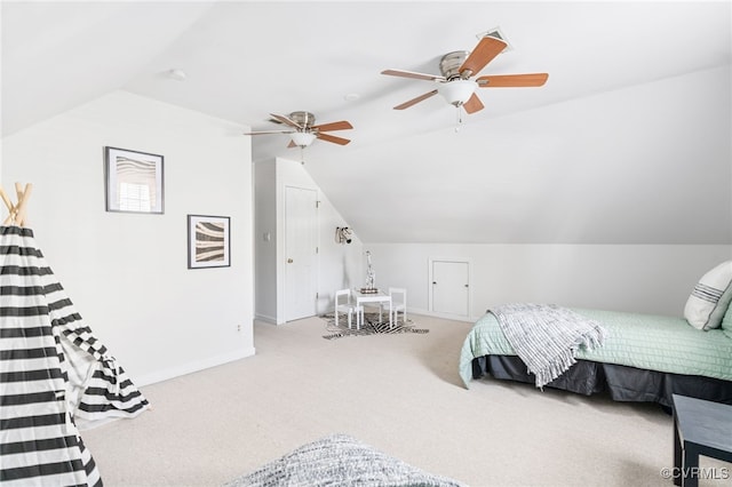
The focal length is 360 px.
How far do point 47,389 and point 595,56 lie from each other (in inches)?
144

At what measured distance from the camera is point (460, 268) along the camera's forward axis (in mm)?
5465

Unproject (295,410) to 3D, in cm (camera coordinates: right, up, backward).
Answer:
(-51, -122, -259)

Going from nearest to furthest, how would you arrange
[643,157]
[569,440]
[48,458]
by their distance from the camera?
[48,458] < [569,440] < [643,157]

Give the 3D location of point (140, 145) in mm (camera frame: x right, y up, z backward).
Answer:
(-1936, 838, -3053)

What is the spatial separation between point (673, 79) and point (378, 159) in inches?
112

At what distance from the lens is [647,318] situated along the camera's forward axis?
3029mm

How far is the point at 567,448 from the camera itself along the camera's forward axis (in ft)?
6.97

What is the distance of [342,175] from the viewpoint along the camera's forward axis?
17.0ft

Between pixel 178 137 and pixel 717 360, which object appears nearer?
pixel 717 360

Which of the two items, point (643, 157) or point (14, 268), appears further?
point (643, 157)

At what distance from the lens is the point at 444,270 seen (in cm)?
564

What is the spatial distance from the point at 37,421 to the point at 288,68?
2.46m

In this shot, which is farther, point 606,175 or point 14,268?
point 606,175

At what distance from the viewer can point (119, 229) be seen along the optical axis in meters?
2.95

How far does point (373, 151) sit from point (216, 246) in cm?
216

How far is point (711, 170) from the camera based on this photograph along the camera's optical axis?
3.12 m

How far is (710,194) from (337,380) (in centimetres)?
383

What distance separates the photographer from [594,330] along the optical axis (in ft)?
8.83

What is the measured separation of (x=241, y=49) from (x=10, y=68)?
122cm

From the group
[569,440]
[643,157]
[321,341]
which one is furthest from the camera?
[321,341]

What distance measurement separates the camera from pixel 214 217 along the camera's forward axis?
3561mm

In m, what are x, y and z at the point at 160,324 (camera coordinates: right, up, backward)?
(-1.84, -0.72, -3.19)
